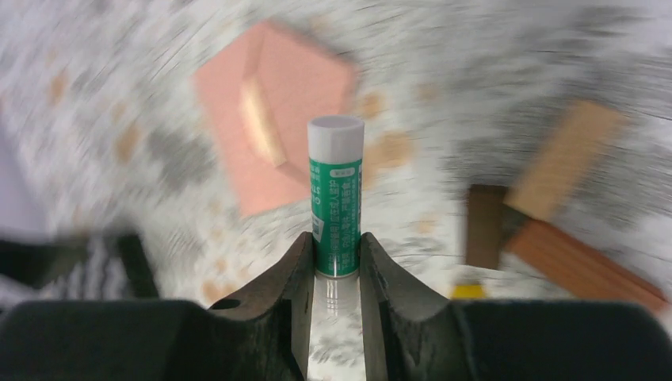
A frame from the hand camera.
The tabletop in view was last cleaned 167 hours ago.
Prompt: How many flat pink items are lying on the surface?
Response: One.

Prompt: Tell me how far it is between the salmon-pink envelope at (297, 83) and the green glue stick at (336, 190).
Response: 20.7 cm.

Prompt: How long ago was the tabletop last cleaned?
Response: 167 hours ago.

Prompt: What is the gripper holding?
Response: It is holding a green and white tube that looks like a glue stick.

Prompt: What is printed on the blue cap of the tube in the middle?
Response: The cap is white, not blue.

